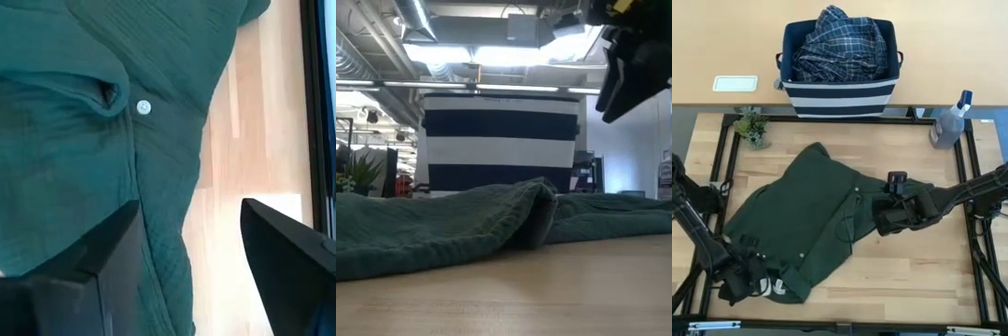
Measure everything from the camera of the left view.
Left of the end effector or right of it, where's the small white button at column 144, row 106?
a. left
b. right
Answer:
a.
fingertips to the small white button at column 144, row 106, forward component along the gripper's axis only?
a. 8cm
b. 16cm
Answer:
b.
